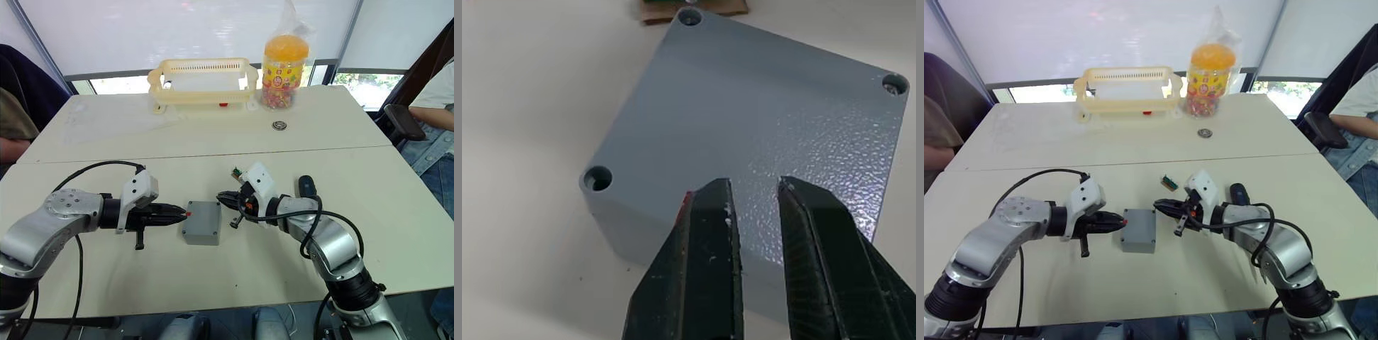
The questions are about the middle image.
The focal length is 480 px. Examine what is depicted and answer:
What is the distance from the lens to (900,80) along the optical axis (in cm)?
14.2

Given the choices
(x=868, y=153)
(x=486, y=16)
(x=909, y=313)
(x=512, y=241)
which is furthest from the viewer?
(x=486, y=16)

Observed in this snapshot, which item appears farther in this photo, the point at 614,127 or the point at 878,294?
the point at 614,127

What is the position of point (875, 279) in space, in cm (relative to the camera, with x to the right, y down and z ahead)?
(2.6, 1.5, 6.6)

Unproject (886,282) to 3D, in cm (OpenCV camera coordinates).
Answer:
(2.8, 1.6, 6.6)

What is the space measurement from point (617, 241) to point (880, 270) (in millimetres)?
100

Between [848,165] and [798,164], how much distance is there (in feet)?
0.046

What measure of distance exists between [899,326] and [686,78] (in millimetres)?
97

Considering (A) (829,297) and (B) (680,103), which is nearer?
(A) (829,297)

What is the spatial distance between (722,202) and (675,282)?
2.0 centimetres

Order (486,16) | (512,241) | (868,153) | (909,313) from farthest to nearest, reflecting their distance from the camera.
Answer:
(486,16) > (512,241) > (868,153) > (909,313)

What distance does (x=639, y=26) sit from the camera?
0.222 meters

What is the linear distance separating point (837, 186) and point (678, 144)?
4.4 centimetres

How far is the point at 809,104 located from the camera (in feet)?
0.454

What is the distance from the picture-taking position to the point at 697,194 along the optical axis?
8.6cm

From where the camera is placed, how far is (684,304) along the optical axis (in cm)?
6.2

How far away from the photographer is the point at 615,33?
0.220 meters

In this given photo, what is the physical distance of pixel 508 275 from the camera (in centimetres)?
16.7

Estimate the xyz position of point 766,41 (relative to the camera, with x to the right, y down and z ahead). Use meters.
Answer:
(0.024, -0.040, 0.147)

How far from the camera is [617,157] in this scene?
0.422ft

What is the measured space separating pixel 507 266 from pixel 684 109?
0.087 m

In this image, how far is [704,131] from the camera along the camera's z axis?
0.436ft

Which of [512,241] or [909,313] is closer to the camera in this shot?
[909,313]
